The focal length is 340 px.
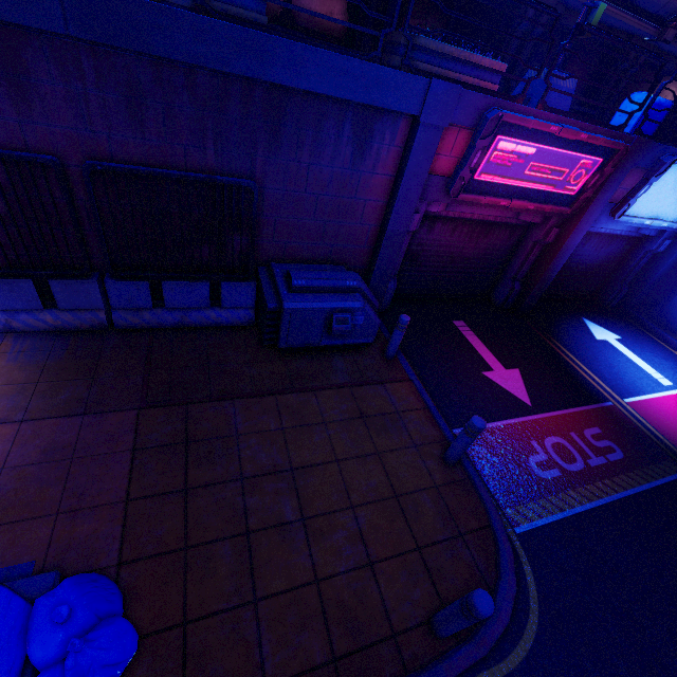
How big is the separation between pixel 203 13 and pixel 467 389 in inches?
296

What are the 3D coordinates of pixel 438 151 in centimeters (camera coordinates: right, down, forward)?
(192, -359, 651)

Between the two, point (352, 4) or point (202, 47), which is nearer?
point (202, 47)

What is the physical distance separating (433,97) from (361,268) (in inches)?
133

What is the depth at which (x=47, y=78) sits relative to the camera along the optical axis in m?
4.31

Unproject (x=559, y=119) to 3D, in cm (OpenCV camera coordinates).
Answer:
(424, -421, 650)

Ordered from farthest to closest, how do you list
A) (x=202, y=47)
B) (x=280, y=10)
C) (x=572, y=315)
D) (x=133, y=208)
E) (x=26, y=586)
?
(x=572, y=315) → (x=280, y=10) → (x=133, y=208) → (x=202, y=47) → (x=26, y=586)

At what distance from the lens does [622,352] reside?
9969mm

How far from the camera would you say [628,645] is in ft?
14.1

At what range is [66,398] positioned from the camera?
5.00m

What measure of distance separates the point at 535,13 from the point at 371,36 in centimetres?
534

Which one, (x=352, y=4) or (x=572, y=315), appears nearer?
(x=352, y=4)

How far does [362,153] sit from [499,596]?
699 centimetres

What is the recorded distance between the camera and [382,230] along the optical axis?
281 inches

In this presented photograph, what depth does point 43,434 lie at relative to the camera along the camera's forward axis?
14.9 ft

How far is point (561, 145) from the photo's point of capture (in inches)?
260

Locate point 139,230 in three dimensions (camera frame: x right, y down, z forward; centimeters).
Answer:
(-343, -187, 582)

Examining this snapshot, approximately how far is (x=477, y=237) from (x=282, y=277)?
18.5 ft

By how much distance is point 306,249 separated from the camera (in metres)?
7.04

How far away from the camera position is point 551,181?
23.8 feet

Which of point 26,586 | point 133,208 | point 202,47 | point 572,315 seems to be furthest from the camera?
point 572,315

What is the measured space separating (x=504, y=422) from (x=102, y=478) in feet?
22.3

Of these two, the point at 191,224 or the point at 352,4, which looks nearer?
the point at 191,224
